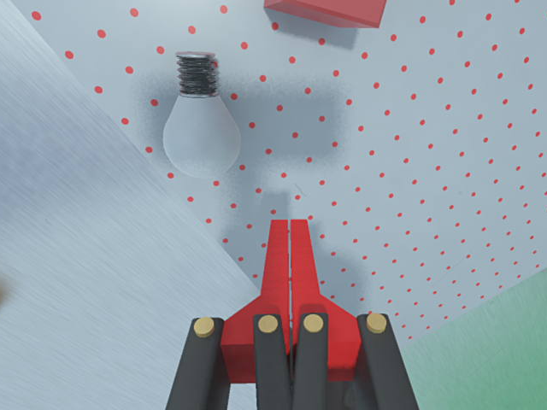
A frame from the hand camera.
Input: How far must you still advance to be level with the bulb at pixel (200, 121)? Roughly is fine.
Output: ~0.05 meters.
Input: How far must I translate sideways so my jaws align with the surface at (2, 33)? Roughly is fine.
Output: 0.12 meters left.
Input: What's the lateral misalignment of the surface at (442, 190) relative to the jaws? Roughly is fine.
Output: 0.10 meters right.
